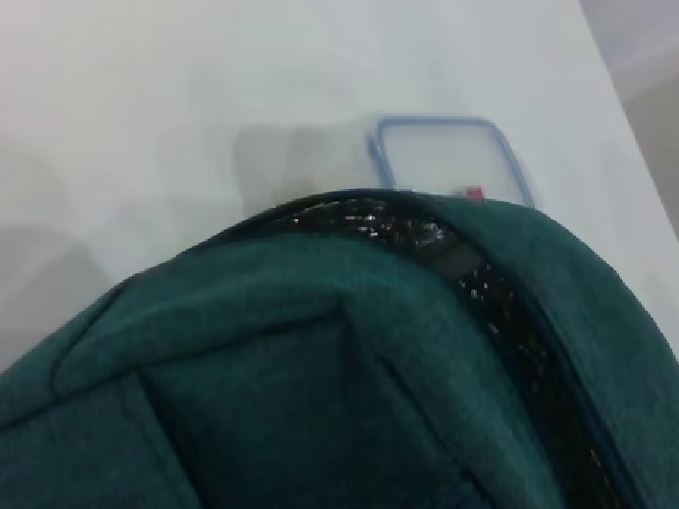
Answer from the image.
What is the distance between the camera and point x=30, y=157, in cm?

31.6 centimeters

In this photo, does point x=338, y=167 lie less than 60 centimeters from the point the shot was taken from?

Yes

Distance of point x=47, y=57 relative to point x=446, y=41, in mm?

323 millimeters

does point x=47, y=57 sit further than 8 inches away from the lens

Yes

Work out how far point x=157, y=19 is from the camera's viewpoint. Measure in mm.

392 millimeters

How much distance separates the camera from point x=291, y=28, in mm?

468 millimeters

